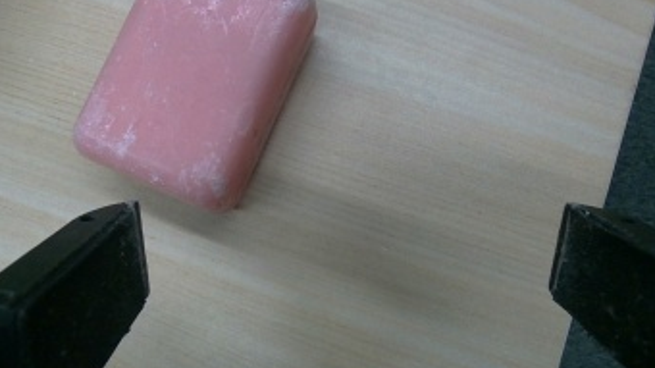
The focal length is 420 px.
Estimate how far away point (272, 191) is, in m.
0.150
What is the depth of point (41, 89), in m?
0.158
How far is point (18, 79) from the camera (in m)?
0.159
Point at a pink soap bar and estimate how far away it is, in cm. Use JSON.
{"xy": [185, 99], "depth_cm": 12.4}
